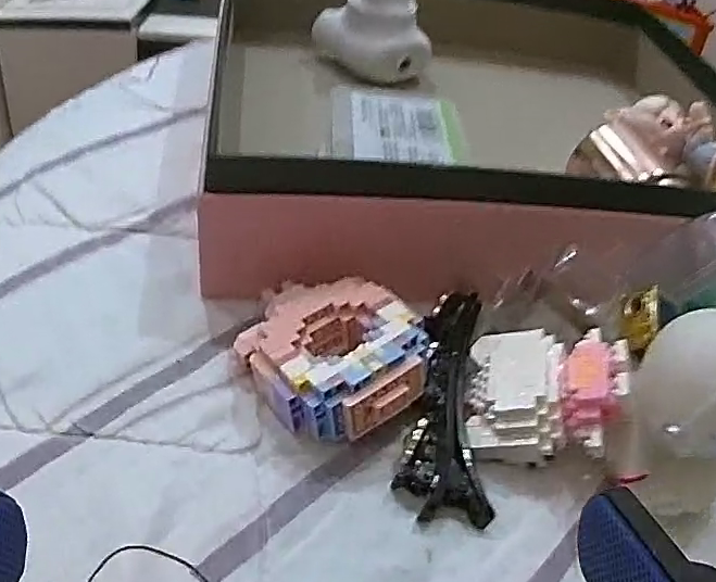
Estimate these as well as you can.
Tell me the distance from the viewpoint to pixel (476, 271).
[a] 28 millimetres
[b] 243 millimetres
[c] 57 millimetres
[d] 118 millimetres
b
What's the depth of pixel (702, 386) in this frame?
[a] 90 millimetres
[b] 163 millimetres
b
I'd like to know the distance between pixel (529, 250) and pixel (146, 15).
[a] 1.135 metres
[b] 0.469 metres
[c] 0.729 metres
a
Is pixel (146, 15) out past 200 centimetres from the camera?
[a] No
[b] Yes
a
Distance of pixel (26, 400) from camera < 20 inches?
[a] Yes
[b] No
a
